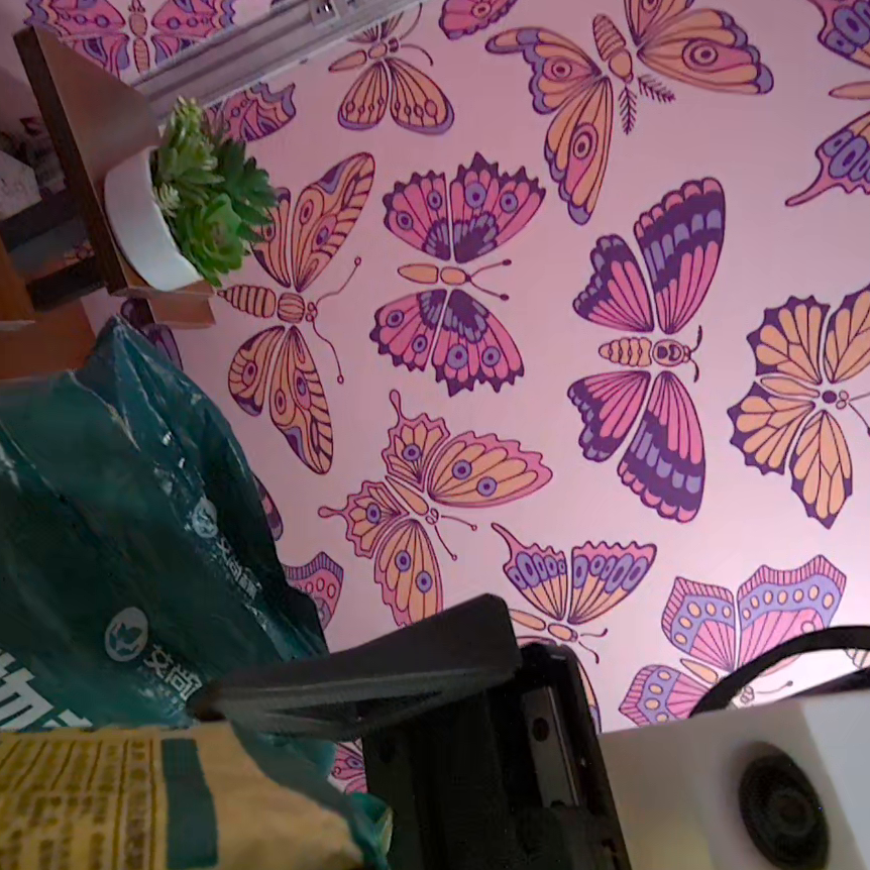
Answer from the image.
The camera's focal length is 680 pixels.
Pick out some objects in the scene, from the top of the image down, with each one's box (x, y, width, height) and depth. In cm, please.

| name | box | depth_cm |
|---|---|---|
| brown wooden shelf | [14, 27, 200, 301] | 44.4 |
| green potted plant | [104, 101, 173, 190] | 42.5 |

